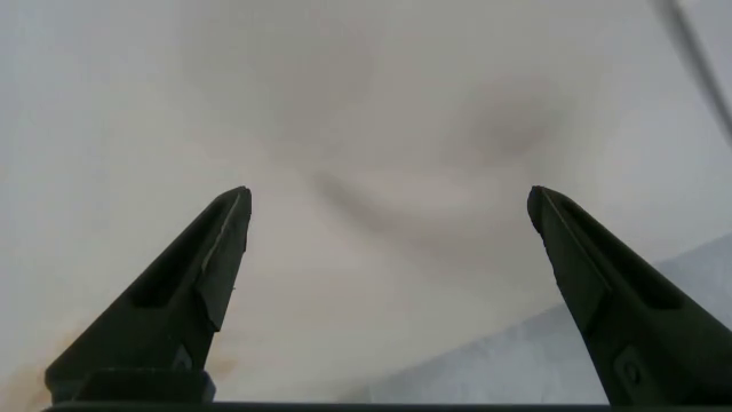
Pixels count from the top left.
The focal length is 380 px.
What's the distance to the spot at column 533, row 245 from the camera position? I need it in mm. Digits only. 321
